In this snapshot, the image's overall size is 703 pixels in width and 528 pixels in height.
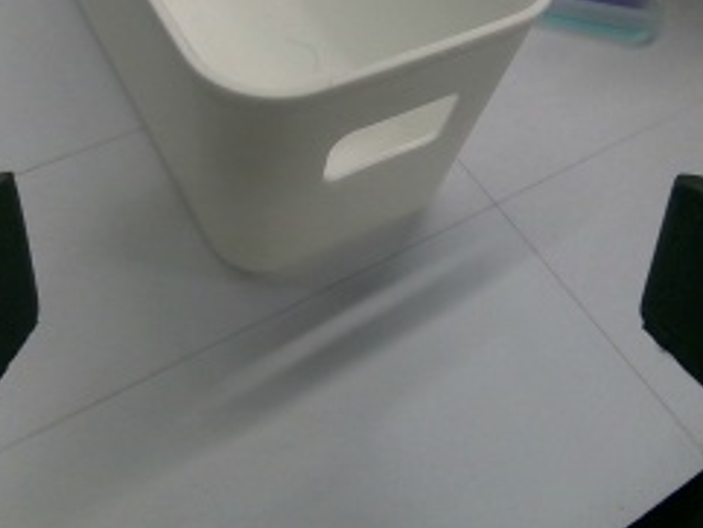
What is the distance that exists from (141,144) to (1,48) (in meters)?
0.080

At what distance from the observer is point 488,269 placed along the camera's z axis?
0.229 meters

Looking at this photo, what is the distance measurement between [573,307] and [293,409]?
104 millimetres

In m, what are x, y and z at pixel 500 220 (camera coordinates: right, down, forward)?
(0.055, -0.016, 0.241)

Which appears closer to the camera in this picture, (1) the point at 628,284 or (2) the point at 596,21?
(1) the point at 628,284

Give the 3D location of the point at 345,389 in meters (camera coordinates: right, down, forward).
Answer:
(-0.002, 0.039, 0.199)

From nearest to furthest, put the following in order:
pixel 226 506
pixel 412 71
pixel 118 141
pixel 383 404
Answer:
pixel 412 71 → pixel 226 506 → pixel 383 404 → pixel 118 141

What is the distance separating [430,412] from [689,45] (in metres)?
0.224

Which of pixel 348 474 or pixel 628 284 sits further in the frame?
pixel 628 284

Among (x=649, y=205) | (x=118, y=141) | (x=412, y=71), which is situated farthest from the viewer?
(x=649, y=205)

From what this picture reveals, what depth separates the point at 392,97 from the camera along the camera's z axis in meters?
0.149

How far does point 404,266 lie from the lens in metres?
0.225

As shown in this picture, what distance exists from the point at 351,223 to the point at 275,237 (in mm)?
32

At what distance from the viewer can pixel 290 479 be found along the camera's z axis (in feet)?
0.602

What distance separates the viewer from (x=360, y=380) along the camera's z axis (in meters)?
0.202

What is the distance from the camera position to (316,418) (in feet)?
0.635

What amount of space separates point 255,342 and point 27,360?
0.231ft

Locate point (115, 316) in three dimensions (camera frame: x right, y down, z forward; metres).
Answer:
(-0.077, 0.017, 0.199)

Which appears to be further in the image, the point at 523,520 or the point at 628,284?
the point at 628,284

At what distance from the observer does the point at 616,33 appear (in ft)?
0.990

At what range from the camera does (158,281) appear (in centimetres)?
20.8

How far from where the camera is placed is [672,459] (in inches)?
8.07

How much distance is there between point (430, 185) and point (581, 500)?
108 millimetres
